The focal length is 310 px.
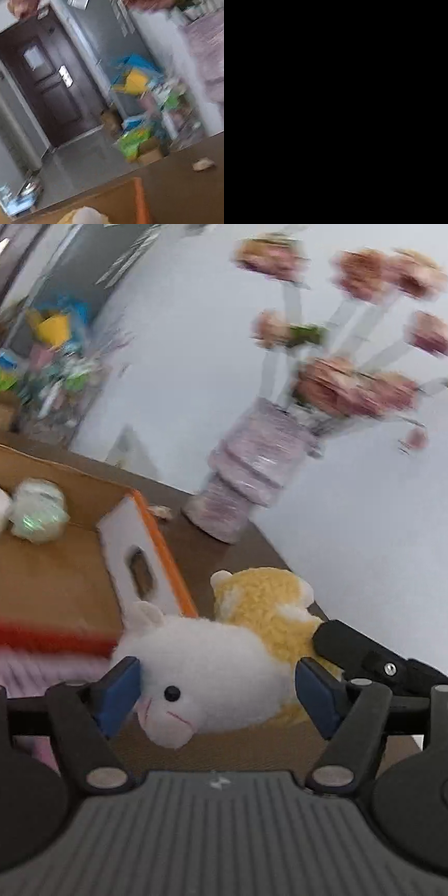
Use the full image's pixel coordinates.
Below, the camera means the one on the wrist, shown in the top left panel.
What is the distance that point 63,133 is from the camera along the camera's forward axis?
4.98 m

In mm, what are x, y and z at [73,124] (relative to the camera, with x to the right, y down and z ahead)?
(-612, 195, 4946)

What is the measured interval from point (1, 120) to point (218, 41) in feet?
12.99

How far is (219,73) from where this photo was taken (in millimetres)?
490

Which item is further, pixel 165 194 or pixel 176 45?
pixel 176 45

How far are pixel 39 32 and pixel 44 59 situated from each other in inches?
17.34

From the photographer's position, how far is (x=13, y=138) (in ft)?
13.55

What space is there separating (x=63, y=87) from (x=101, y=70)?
73.28 inches

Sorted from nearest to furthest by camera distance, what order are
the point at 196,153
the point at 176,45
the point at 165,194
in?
the point at 165,194 < the point at 196,153 < the point at 176,45

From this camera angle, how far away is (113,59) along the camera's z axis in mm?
3081

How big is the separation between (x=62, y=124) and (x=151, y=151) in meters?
2.95

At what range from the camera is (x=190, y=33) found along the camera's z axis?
1.638ft

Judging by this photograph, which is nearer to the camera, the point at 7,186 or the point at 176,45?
the point at 176,45

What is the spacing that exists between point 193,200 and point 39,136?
4.62 metres

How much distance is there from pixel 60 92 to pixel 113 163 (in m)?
2.03

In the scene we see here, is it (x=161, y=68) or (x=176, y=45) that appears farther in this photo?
(x=161, y=68)

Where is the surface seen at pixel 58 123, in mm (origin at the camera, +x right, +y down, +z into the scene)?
(-861, 179, 4948)

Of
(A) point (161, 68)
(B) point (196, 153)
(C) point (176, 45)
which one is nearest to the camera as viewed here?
(B) point (196, 153)

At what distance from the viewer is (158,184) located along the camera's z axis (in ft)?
1.81

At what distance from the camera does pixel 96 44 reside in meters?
3.06

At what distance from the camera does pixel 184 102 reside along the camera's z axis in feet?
6.85

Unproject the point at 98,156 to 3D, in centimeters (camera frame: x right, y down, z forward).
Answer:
(-16.2, 52.9, 362.7)

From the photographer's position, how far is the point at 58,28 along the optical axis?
15.380ft
